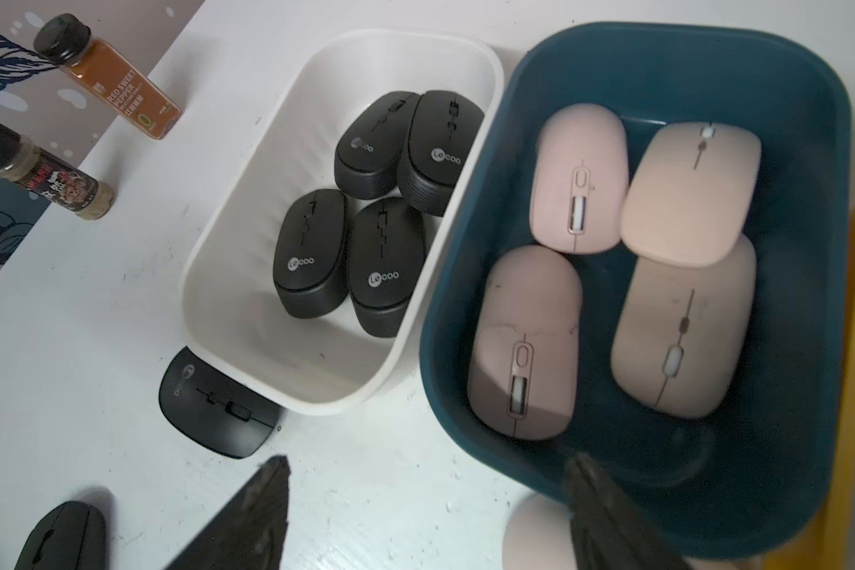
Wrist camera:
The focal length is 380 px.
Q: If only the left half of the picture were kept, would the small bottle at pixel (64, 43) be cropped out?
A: no
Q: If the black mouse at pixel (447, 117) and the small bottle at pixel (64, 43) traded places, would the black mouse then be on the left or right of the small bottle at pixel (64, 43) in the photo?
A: left
